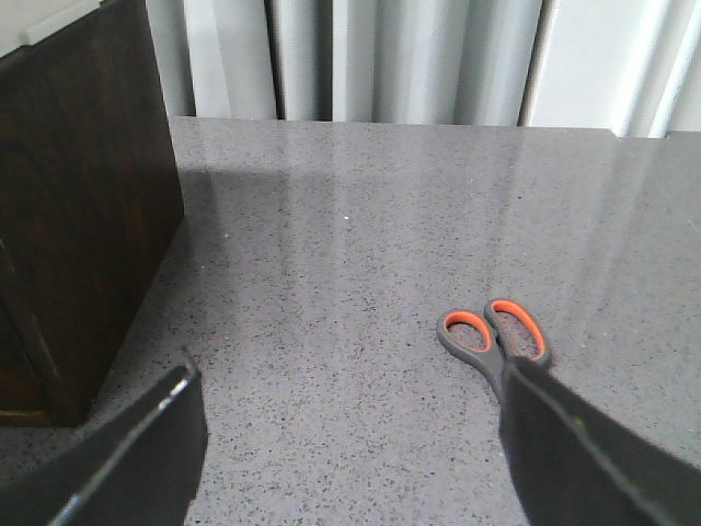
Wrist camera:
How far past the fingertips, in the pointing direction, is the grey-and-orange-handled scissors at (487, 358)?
about 8.9 inches
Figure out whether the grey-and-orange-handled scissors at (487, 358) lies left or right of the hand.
right
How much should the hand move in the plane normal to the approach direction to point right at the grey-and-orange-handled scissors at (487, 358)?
3.8 inches right; 5.2 inches down
